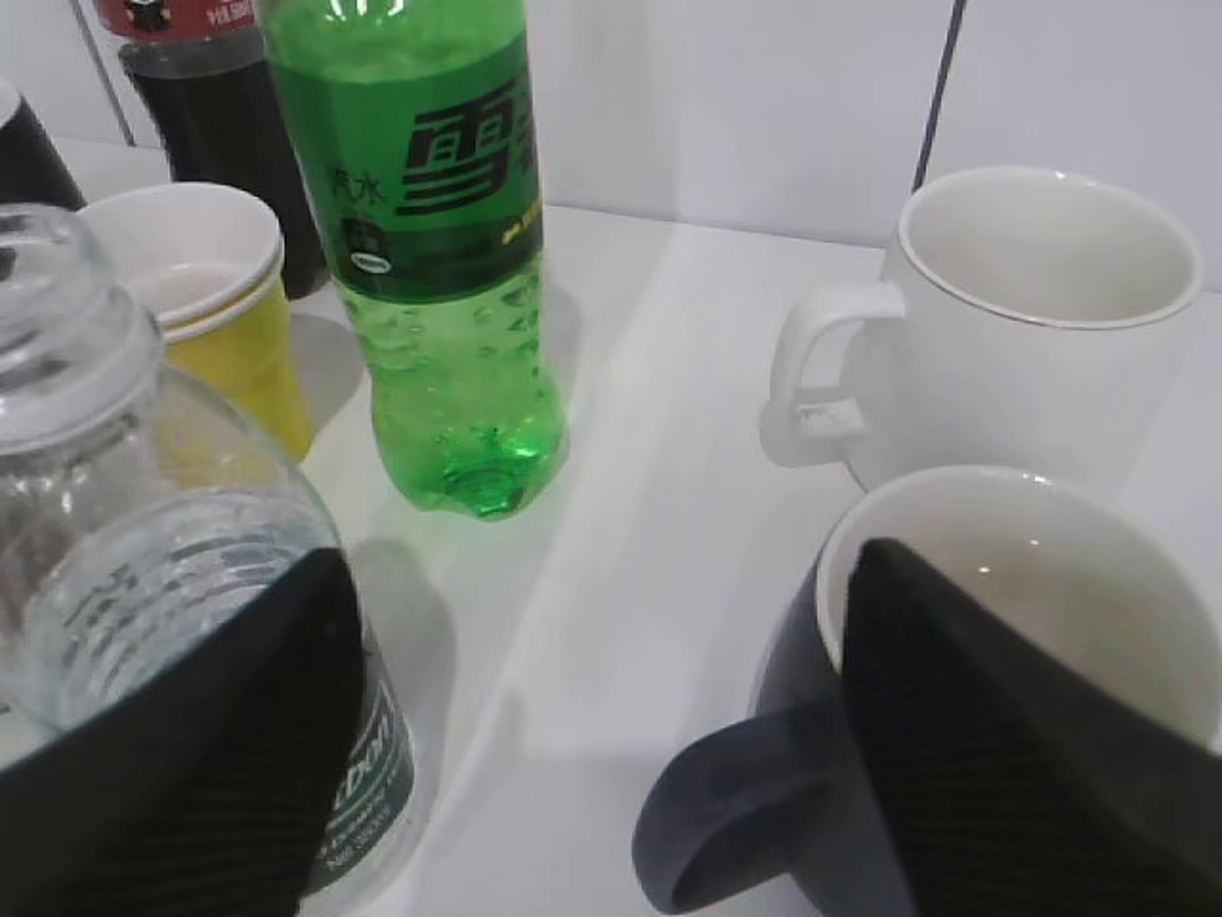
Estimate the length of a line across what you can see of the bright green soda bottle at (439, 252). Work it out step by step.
Physical span ≈ 5.3 cm
Edge pixels: (330, 263), (541, 242)
Span in pixels = √((541 - 330)² + (263 - 242)²) = 212 px
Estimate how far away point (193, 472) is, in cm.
14.1
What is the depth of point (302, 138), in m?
0.210
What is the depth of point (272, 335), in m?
0.275
